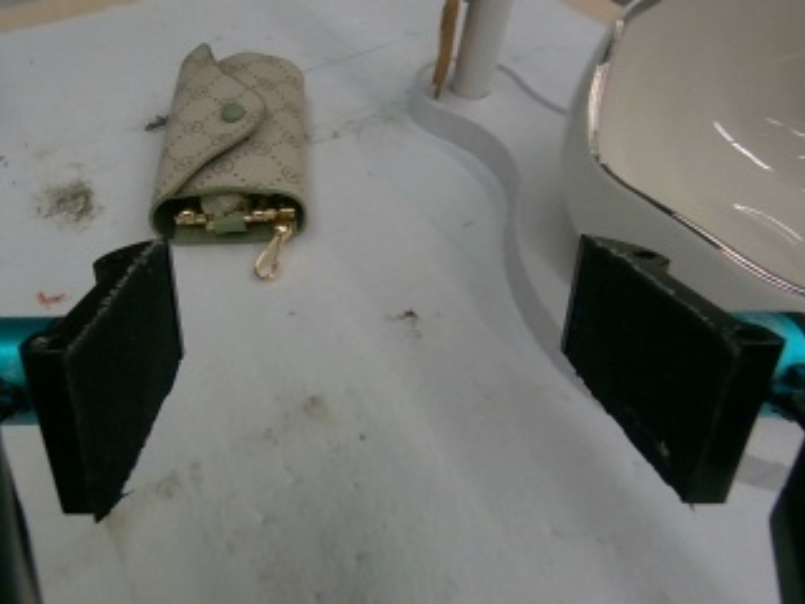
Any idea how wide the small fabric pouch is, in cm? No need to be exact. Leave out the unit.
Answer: 6
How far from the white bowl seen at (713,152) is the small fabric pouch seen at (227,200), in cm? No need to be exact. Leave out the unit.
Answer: 18
